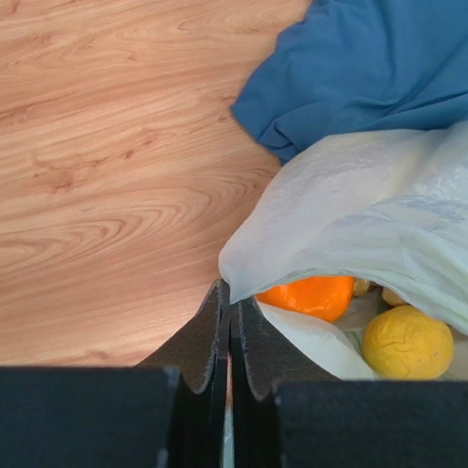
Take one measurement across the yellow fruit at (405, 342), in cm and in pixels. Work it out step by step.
Physical size ≈ 6.7 cm
Edges: (362, 342), (452, 342)
Apparent size = 452 − 362 = 90 px
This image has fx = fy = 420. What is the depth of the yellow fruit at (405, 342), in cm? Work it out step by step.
Depth = focal length × physical size / apparent size = 420 × 6.7 / 90 = 31.3 cm
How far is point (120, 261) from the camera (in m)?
0.394
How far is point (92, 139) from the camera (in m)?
0.408
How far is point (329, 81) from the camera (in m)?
0.373
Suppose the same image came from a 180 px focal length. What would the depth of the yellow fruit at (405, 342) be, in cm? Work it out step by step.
Depth = focal length × physical size / apparent size = 180 × 6.7 / 90 = 13.4 cm
